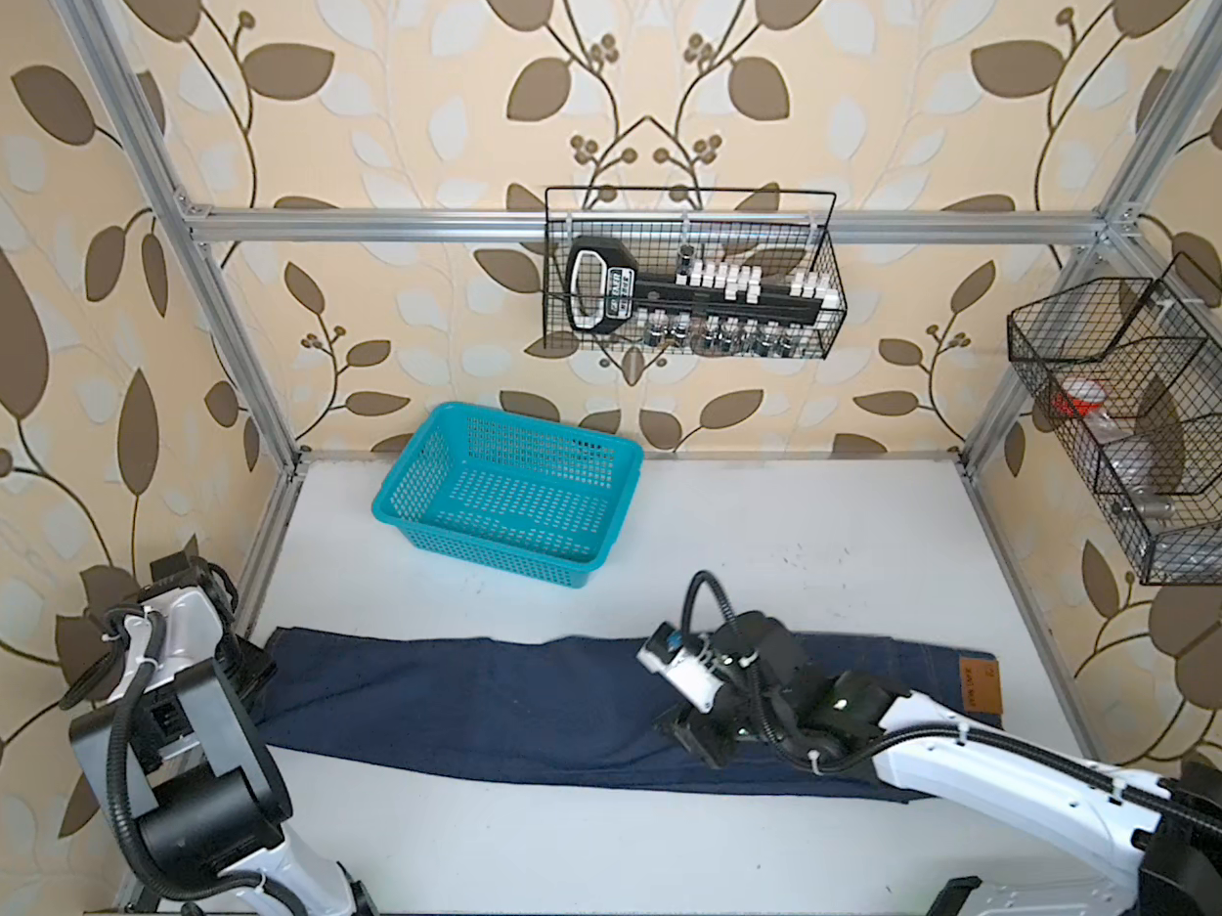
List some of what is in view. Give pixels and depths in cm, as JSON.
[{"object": "black socket tool set", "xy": [692, 307], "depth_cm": 86.0}, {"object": "red capped clear container", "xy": [1082, 397], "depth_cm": 82.4}]
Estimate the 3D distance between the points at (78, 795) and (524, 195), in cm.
86.2
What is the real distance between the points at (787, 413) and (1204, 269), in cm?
54.2
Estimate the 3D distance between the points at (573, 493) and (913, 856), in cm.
69.1
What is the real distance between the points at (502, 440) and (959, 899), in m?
0.843
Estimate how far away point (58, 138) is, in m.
0.745
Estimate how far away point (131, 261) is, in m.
0.858
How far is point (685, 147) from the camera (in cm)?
87.6
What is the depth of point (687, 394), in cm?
116.4
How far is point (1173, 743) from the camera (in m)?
0.856
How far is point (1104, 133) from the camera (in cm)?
85.8
